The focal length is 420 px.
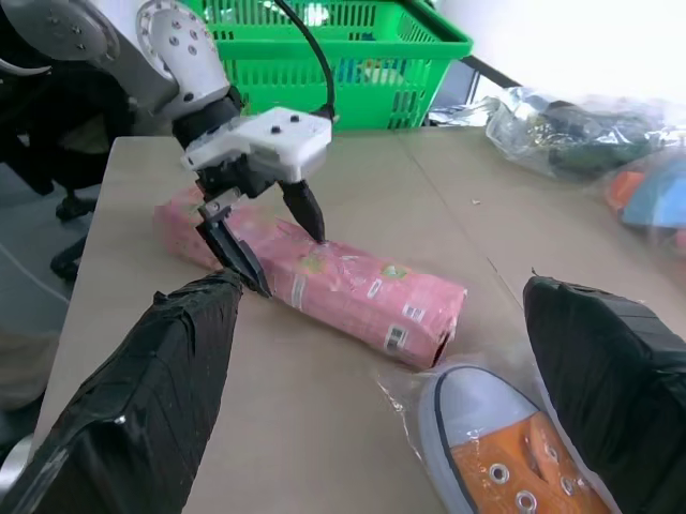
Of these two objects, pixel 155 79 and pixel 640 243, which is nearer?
pixel 155 79

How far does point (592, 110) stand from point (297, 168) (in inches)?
19.46

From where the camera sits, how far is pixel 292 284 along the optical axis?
0.331 m

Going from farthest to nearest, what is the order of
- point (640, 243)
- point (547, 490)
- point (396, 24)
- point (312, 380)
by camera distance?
point (396, 24) > point (640, 243) > point (312, 380) > point (547, 490)

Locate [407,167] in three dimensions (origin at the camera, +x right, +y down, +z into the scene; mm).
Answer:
(92, -117, 552)

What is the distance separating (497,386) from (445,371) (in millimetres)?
34

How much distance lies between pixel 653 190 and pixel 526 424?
1.233 ft

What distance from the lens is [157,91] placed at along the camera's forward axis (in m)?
0.263

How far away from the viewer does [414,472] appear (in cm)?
26.7

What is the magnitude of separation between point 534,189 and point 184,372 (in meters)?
0.559

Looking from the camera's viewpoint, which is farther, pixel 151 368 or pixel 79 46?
pixel 79 46

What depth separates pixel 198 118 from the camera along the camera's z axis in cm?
27.8

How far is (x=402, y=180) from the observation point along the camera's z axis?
526 millimetres

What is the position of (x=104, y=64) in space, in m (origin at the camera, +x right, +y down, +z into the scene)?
(-0.142, -0.117, 0.256)

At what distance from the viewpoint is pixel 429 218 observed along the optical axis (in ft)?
1.555

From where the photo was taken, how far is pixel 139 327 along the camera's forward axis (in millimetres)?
70

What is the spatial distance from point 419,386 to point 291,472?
108mm

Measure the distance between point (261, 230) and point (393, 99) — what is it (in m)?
0.349

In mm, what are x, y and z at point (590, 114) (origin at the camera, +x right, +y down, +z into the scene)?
(331, -187, 552)

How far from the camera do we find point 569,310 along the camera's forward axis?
8.1 cm

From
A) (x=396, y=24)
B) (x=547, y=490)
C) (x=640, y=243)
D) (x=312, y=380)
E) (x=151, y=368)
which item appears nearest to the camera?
(x=151, y=368)

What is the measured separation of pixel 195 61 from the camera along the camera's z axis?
0.265 meters

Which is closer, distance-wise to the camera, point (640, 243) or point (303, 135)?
point (303, 135)
